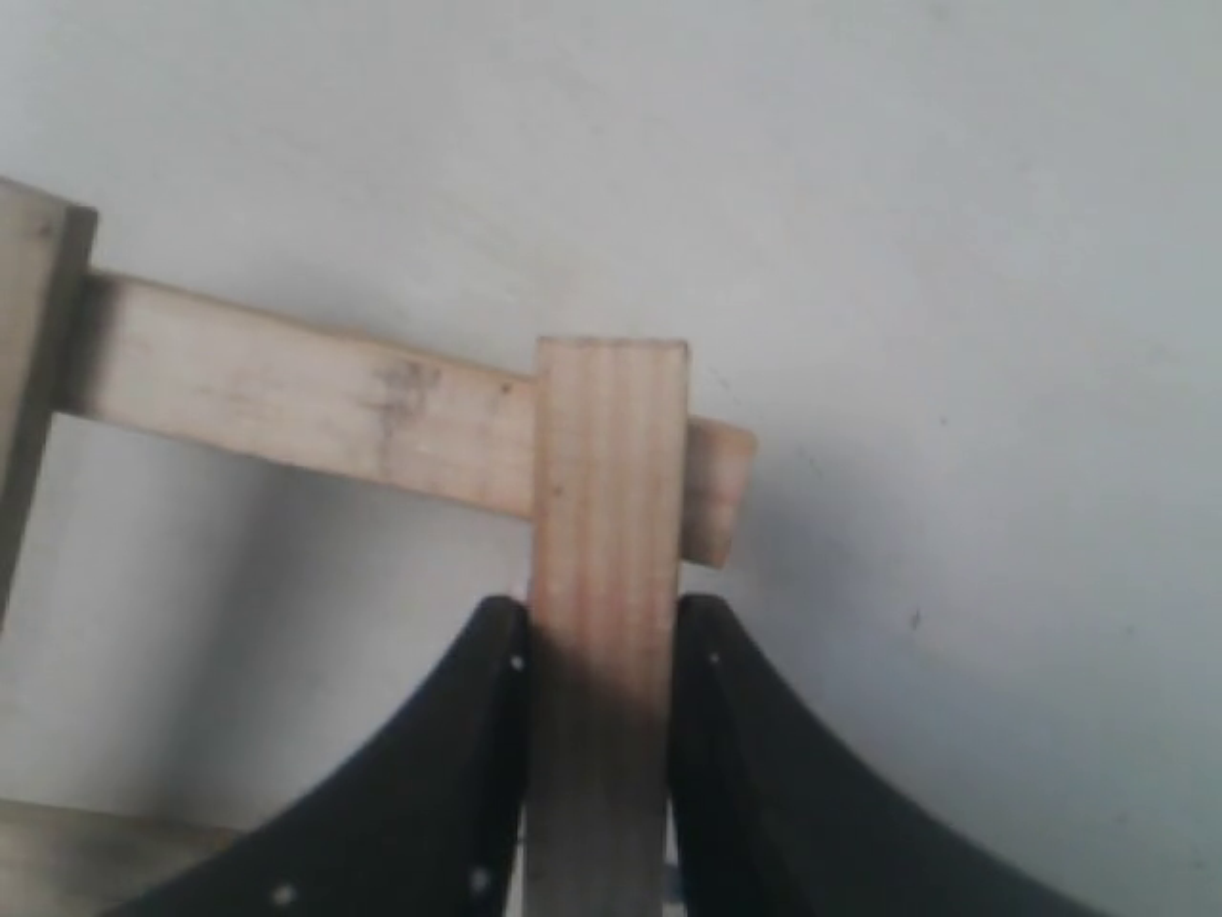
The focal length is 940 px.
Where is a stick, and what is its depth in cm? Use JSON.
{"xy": [613, 396], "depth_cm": 9.8}
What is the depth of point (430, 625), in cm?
16.7
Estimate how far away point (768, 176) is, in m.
0.163
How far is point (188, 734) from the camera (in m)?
0.165
